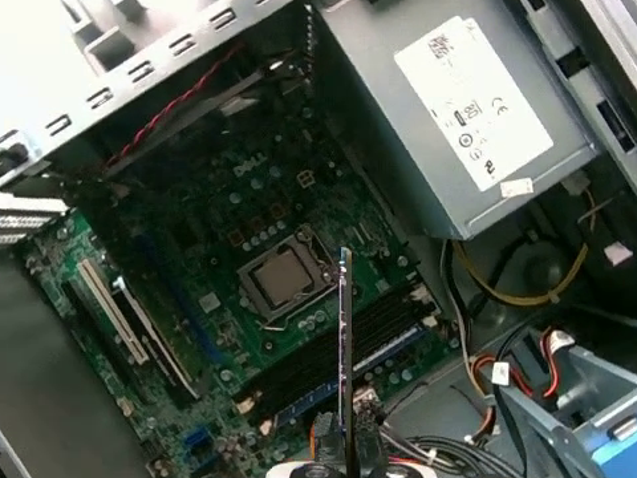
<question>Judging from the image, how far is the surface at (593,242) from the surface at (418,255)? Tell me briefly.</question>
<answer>~15.8 cm</answer>
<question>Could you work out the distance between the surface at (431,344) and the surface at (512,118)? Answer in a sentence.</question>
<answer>It comes to 19.9 cm.</answer>
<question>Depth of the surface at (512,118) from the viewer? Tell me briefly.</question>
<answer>Somewhere near 25.2 cm.</answer>
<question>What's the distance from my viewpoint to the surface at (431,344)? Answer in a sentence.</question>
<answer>The surface at (431,344) sits about 39.7 cm away.</answer>
